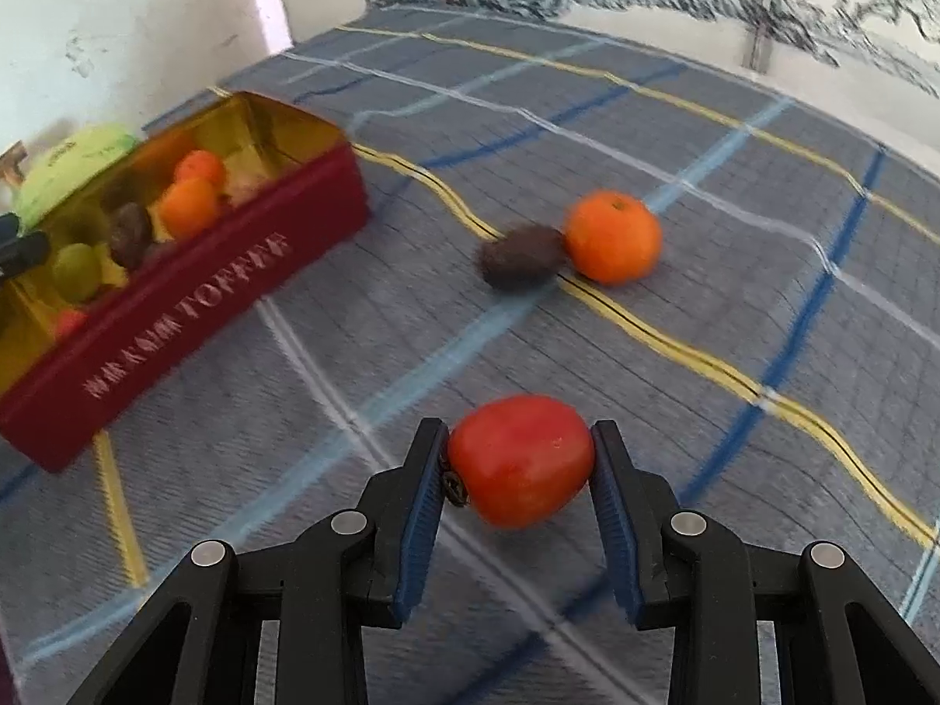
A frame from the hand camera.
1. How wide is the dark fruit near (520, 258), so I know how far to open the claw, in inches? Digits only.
1.0
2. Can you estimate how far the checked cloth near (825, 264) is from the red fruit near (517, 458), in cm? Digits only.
20.6
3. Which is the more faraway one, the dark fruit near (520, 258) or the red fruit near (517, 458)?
dark fruit
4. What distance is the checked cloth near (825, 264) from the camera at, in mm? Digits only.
214
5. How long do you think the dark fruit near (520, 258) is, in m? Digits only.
0.037
